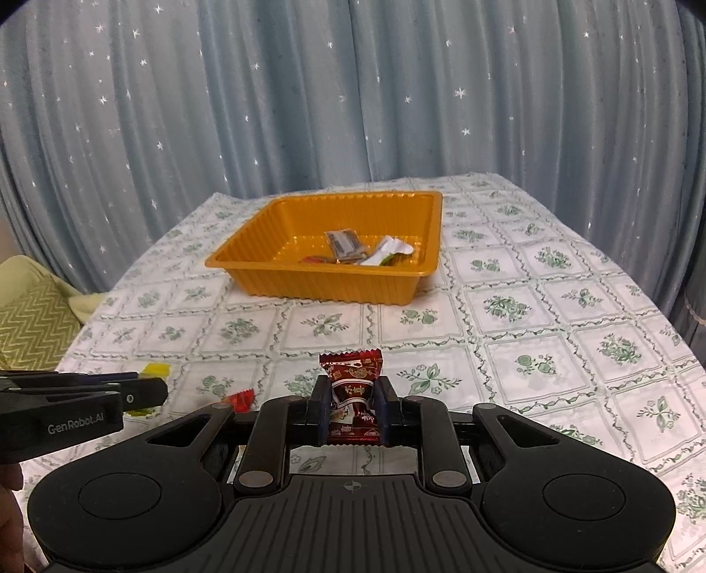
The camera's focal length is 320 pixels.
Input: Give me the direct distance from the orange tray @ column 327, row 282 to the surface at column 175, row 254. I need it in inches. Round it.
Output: 16 inches.
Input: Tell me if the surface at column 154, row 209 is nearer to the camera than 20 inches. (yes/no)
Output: No.
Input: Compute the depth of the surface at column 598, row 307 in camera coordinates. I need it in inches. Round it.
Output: 12 inches.
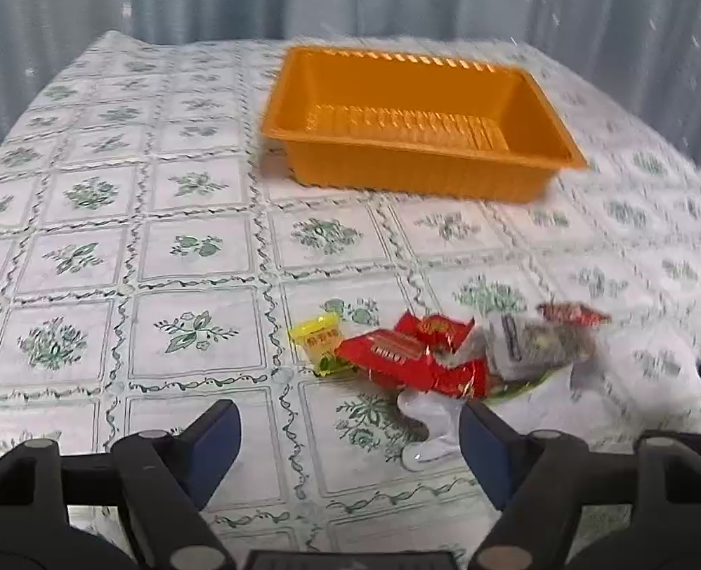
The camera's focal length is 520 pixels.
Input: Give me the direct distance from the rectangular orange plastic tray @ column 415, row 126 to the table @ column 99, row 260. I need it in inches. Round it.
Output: 14 inches.
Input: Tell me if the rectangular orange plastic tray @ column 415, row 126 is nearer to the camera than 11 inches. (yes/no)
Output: No.
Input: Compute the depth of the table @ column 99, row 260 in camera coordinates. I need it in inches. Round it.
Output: 14 inches.
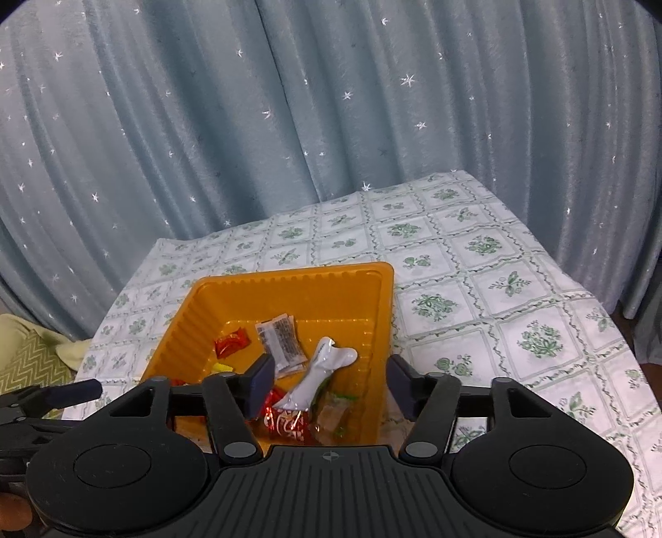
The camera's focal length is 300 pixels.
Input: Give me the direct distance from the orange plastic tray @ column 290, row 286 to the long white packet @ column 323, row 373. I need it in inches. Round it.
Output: 5 inches.
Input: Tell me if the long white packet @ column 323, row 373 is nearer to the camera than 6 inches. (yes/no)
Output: No.
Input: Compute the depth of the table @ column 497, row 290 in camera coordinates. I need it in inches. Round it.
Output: 13 inches.
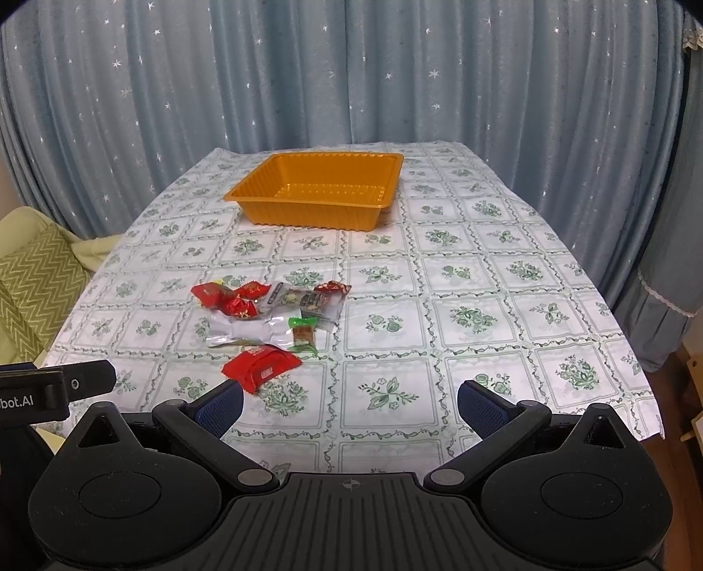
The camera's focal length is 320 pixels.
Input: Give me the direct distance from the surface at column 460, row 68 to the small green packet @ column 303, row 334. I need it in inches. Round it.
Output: 34 inches.
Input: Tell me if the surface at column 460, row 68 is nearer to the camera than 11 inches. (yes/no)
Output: No.
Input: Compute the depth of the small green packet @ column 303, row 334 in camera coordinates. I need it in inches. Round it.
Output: 13 inches.
